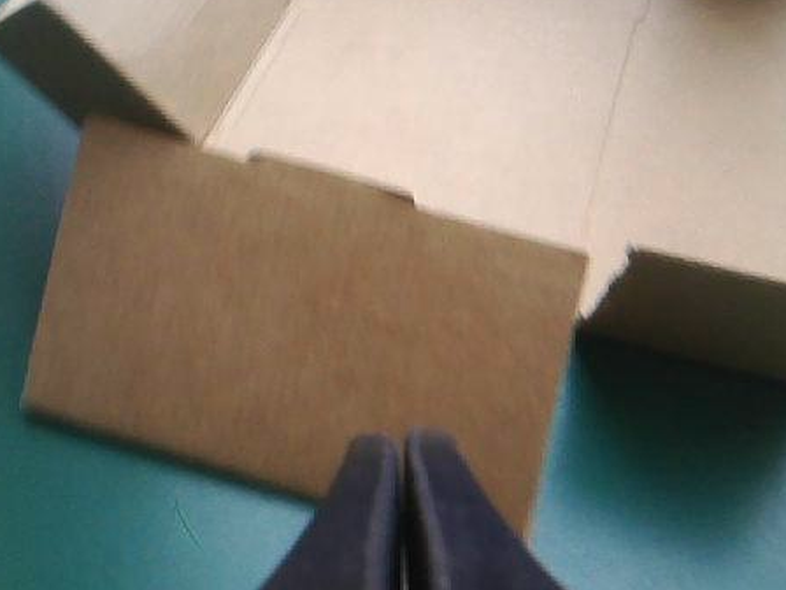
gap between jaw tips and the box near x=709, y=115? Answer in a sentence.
From the fingertips, the distance to the box near x=709, y=115 comes to 32.2 centimeters.
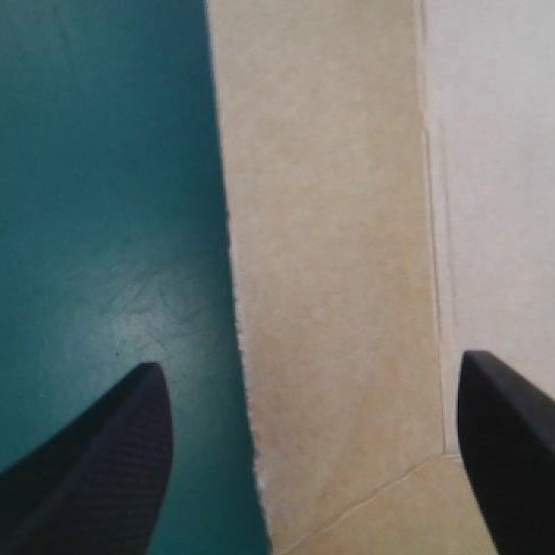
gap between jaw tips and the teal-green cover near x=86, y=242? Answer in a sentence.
From the fingertips, the distance to the teal-green cover near x=86, y=242 comes to 18.1 centimeters.
